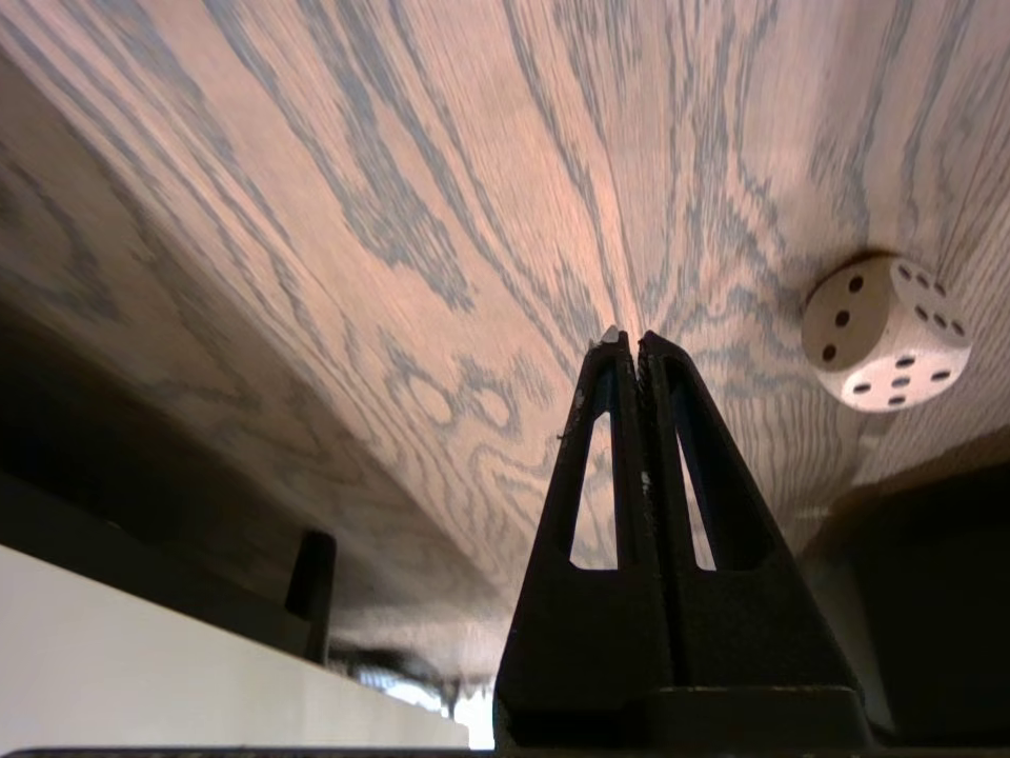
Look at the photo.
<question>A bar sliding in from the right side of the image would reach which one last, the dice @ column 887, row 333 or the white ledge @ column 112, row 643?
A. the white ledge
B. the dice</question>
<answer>A.</answer>
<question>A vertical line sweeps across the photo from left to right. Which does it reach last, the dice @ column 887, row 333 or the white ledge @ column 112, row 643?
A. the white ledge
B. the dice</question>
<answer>B.</answer>
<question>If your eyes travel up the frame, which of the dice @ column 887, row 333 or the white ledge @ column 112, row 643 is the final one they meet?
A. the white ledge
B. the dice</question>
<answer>B.</answer>
